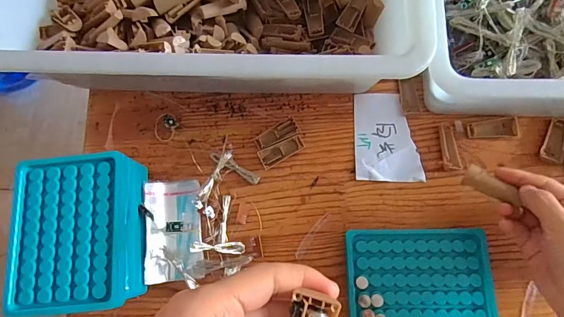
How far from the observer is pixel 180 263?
37.6 cm

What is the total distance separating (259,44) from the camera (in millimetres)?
392

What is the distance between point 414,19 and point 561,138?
219 millimetres

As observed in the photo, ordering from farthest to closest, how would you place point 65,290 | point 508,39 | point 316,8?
point 316,8, point 508,39, point 65,290

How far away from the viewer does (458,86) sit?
0.310 m

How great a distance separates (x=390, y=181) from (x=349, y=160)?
48 mm

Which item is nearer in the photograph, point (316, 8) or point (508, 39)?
point (508, 39)

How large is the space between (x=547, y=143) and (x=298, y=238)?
278mm

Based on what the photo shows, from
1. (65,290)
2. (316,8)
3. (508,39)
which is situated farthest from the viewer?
(316,8)

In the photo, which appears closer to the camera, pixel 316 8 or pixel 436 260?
pixel 436 260

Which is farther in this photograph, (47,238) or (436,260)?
(436,260)

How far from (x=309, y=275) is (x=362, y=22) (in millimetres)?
312

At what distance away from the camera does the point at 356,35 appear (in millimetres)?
404

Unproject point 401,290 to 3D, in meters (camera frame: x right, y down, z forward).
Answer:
(0.113, 0.125, 0.358)

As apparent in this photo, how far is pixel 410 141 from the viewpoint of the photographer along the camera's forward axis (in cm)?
40.3

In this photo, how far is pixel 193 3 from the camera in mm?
377

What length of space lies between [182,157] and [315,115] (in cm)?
15.7

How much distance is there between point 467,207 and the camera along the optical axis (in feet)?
1.263

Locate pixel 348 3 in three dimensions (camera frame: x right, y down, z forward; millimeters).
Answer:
(71, -167, 400)

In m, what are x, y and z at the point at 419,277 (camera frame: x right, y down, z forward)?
(0.130, 0.113, 0.360)

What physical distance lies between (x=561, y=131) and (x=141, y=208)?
0.440 meters

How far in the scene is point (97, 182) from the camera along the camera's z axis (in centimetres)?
32.9

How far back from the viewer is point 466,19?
0.369m
